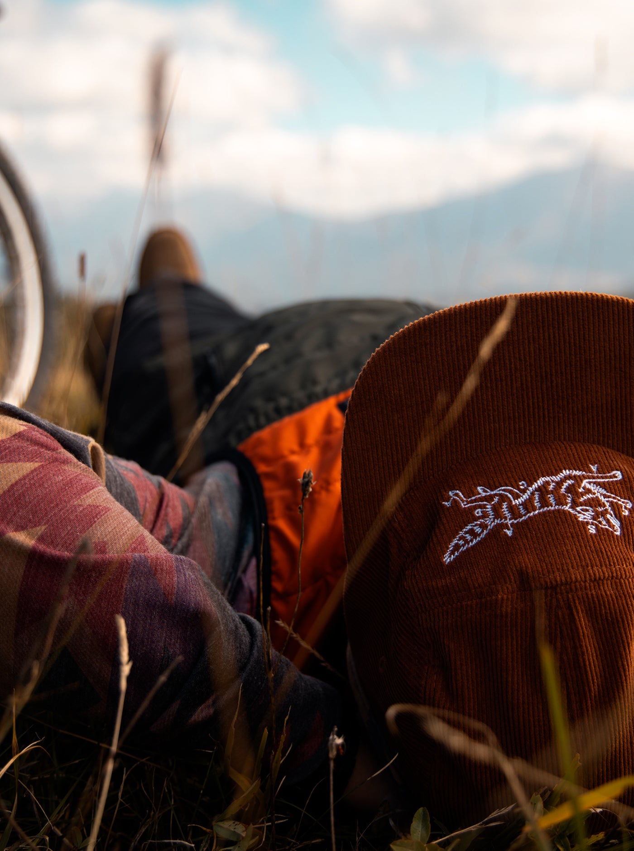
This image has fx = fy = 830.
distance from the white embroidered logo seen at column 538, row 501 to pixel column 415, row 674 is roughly 9.8 cm
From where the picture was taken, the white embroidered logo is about 38.6 cm away.
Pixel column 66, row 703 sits 39.3 cm from the camera.
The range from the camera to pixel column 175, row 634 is 39.0 cm.
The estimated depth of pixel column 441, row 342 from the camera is 40.3 cm.
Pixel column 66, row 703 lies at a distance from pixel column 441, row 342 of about 24.7 cm.
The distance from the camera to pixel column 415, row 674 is 38.4 cm.
